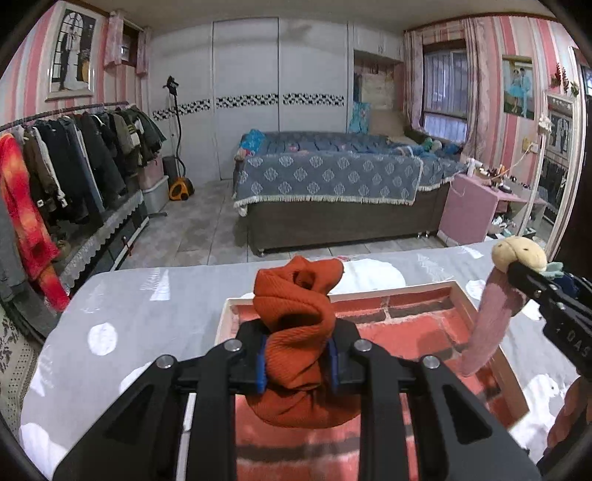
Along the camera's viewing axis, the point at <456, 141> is 2.2 m out.
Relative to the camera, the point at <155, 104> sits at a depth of 2.4 m.
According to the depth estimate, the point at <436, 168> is 1.5 m from the camera.
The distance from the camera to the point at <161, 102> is 2.4 m.
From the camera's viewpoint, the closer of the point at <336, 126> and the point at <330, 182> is the point at <330, 182>.
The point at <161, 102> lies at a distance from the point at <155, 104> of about 0.1 m.
